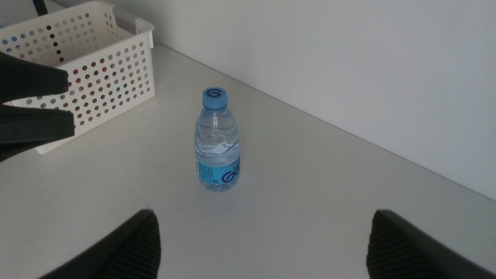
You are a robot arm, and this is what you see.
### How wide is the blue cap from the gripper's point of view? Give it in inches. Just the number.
1.2

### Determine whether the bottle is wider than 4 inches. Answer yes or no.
No.

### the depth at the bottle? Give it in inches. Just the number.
18.5

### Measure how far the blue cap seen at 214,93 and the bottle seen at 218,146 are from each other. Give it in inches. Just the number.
2.8

